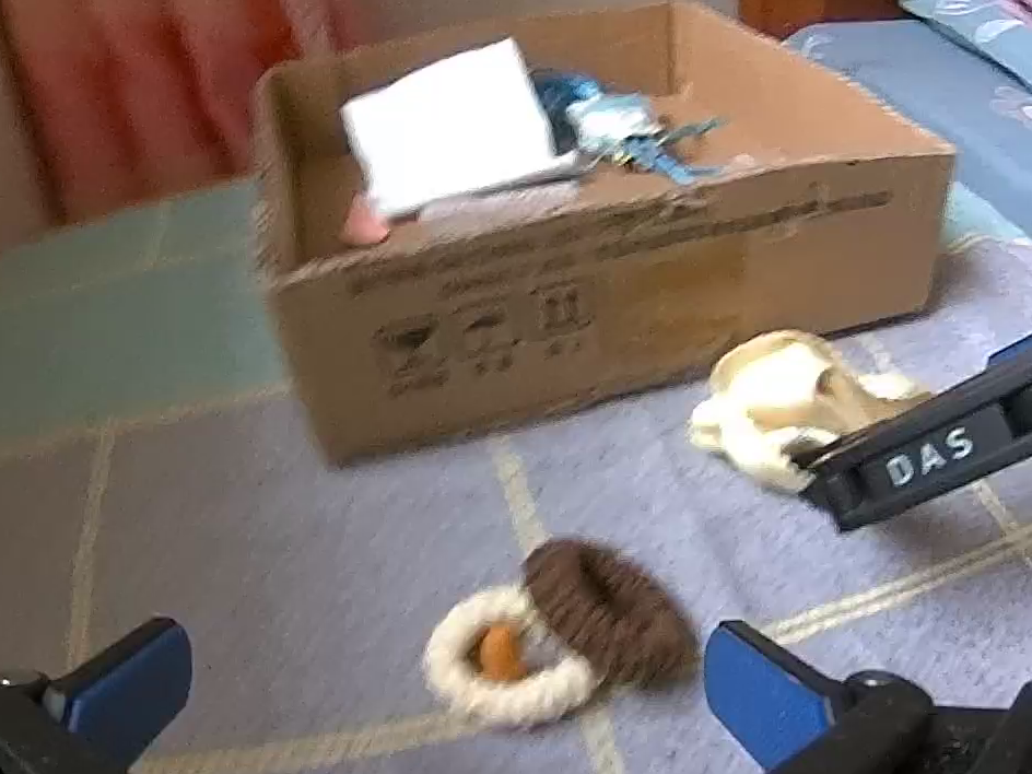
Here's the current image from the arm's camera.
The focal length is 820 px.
What is the Euclidean distance between the brown cardboard box at (532,304) and the brown hair scrunchie at (594,596) (centimeters)? Leave out the unit.

9.5

Depth estimate for the brown cardboard box, please. Report lengths in centimeters. Leave out the unit.

24.8

length the brown hair scrunchie please
Report lengths in centimeters. Leave out the unit.

4.9

